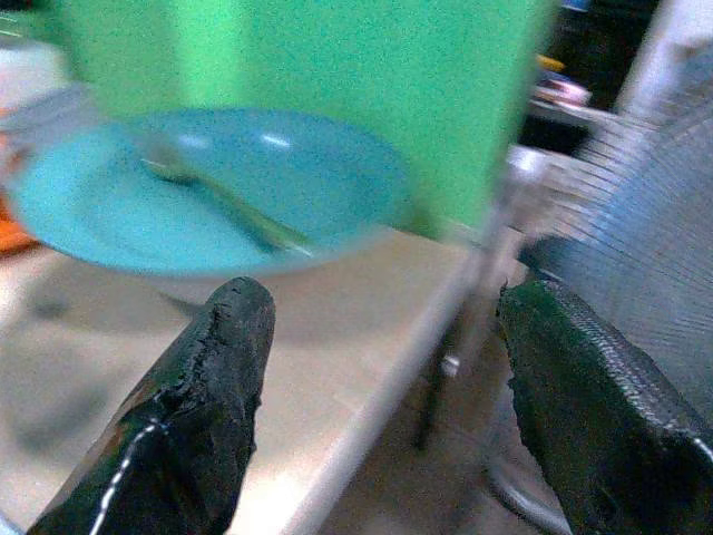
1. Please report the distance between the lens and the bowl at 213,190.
11.9 inches
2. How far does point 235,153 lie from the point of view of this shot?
13.1 inches
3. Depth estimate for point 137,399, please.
2.4 inches
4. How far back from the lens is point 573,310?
3.1 inches
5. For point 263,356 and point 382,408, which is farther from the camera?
point 382,408
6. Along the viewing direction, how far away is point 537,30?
11.0 inches
